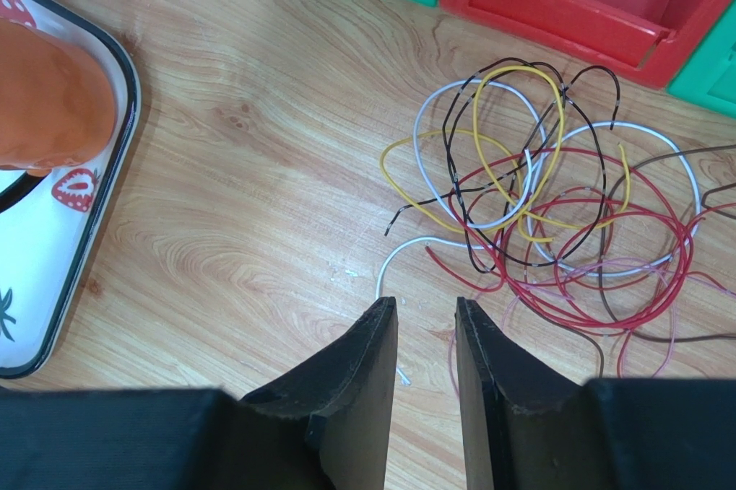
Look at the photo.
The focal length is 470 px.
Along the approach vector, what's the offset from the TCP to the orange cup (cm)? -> around 14.9 centimeters
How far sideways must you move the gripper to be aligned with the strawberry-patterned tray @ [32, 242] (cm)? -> 28.7 centimeters to the left
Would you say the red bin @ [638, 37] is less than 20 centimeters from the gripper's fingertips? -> yes
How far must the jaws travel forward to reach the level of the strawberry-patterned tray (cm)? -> around 14.0 centimeters
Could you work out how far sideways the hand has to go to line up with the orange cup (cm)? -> 21.2 centimeters to the left
